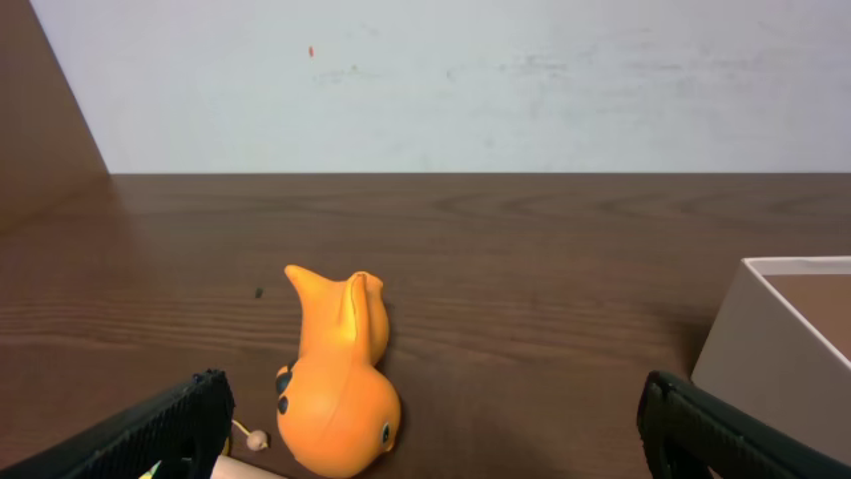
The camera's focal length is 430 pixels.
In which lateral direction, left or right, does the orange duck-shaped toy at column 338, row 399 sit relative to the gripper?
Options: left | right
left
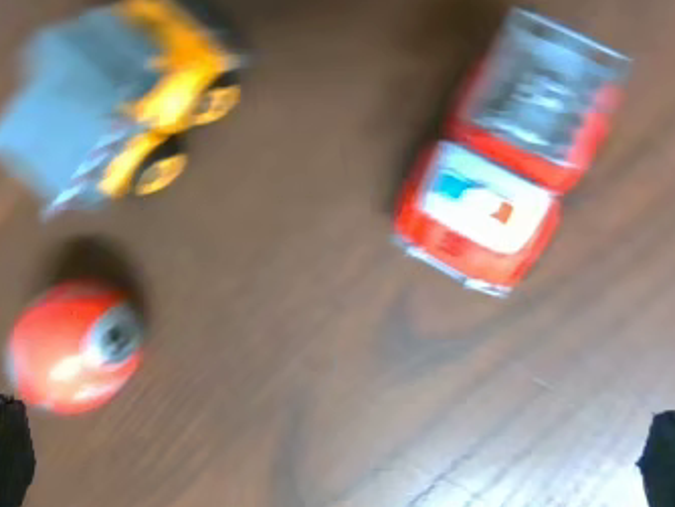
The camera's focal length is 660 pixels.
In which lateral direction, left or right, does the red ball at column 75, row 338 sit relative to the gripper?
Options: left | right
left
